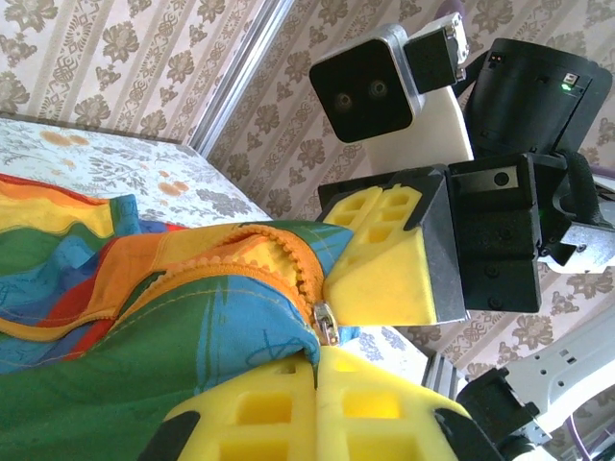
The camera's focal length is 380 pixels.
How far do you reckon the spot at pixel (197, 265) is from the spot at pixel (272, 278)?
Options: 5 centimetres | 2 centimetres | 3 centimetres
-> 2 centimetres
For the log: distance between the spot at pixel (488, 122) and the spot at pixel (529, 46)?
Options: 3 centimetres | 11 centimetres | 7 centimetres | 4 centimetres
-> 4 centimetres
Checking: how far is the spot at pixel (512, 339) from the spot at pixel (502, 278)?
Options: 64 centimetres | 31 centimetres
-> 64 centimetres
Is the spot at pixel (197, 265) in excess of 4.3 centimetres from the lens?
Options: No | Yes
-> Yes
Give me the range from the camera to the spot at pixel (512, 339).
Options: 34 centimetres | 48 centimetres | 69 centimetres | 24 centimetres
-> 69 centimetres
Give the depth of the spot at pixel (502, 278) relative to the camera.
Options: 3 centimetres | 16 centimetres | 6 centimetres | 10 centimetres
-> 16 centimetres
